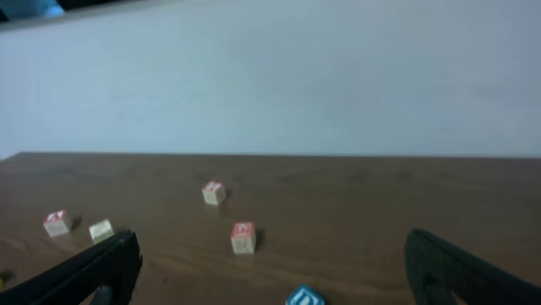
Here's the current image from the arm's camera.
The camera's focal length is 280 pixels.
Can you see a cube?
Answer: Yes.
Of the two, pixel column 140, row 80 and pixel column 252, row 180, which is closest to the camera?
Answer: Pixel column 252, row 180.
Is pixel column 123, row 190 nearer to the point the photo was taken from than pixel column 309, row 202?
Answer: No.
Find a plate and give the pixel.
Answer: Not found.
